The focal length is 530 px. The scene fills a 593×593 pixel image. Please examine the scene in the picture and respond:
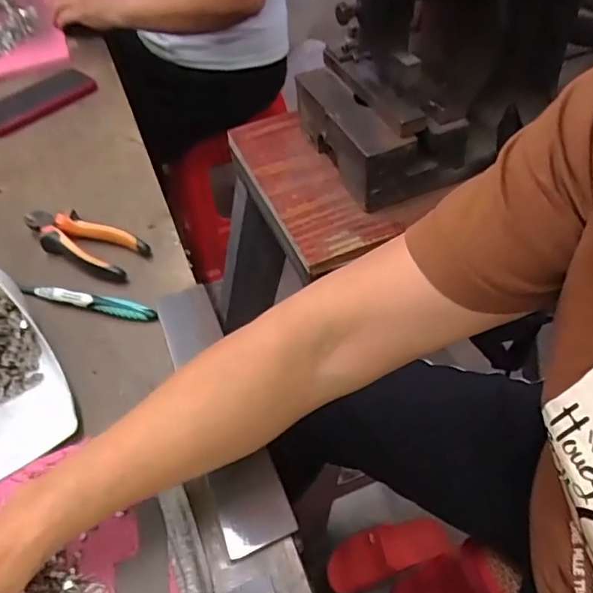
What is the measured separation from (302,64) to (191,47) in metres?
1.408

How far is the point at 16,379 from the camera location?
45.1 cm

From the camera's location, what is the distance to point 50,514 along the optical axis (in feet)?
0.987

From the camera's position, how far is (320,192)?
0.650 metres

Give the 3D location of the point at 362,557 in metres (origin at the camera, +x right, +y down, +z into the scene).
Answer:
(0.118, 0.467, 0.950)

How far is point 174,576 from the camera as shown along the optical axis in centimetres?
34.5

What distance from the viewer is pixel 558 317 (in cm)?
29.5

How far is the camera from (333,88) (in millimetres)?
645

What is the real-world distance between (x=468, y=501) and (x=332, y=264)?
312mm

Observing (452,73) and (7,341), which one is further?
(452,73)

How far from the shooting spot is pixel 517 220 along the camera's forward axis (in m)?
0.275

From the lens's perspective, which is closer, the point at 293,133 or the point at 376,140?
the point at 376,140

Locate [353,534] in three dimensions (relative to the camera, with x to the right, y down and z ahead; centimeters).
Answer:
(11.0, 46.0, 102.6)

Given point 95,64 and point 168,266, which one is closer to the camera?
point 168,266

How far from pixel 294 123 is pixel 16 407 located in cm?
51.4

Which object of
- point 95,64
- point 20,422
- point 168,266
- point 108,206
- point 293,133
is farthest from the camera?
point 95,64

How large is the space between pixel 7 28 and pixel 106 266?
690 mm

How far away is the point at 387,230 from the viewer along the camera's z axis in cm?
60.5

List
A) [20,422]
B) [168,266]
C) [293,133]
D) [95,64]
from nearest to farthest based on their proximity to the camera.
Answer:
1. [20,422]
2. [168,266]
3. [293,133]
4. [95,64]

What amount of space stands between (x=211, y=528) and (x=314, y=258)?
11.99 inches

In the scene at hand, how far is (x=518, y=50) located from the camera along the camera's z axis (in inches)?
23.39

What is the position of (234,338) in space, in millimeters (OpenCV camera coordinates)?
(-41, 28, 353)

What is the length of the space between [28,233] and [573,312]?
0.544 meters
